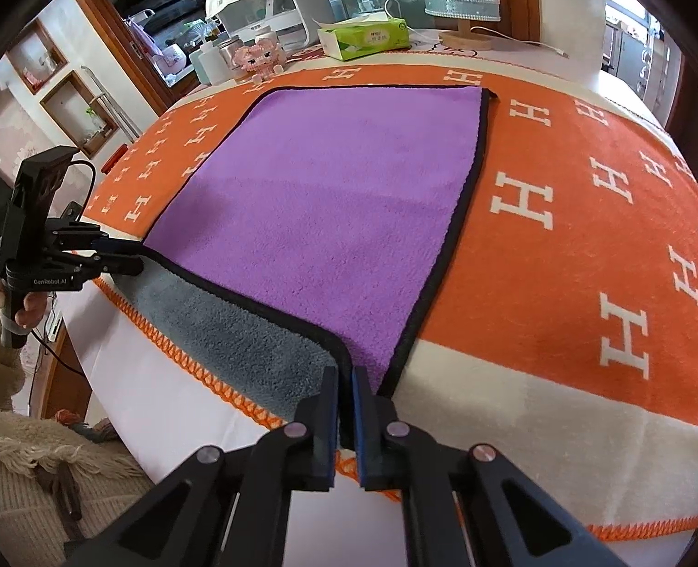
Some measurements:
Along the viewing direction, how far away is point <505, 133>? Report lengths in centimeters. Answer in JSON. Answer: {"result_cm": 19.9}
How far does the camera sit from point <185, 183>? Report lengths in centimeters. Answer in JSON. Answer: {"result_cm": 27.5}
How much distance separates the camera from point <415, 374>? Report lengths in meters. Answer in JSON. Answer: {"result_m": 0.132}
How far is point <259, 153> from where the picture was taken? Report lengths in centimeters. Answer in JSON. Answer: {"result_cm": 25.6}
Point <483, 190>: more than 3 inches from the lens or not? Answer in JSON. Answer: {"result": true}
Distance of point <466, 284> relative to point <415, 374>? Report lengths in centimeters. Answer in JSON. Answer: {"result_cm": 5.7}
